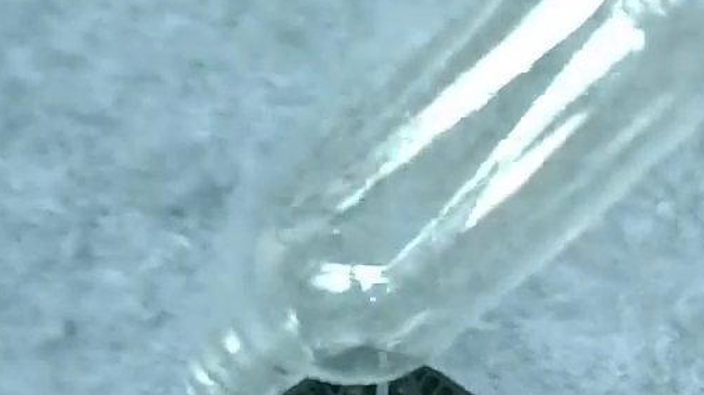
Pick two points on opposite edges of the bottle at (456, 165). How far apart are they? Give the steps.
True span ≈ 4.7 cm
Edges: (386, 87), (545, 263)
Span in the image = sqrt((545 - 386)^2 + (263 - 87)^2) = 237 px
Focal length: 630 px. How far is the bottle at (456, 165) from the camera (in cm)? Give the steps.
Distance = focal length * true span / span in the image = 630 * 4.7 / 237 = 12.5 cm
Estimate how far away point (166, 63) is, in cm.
10.9
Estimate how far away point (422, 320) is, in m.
0.12
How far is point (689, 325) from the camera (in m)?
0.13
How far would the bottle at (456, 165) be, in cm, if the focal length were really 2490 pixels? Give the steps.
Distance = focal length * true span / span in the image = 2490 * 4.7 / 237 = 49.4 cm
